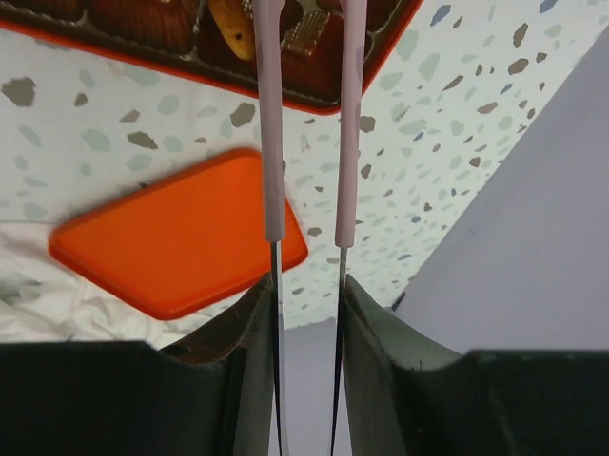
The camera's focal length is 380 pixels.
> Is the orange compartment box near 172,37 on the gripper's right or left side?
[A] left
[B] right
[A]
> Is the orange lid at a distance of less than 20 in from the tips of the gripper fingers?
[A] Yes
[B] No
[A]
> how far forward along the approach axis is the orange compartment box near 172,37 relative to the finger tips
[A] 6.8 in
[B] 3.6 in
[B]
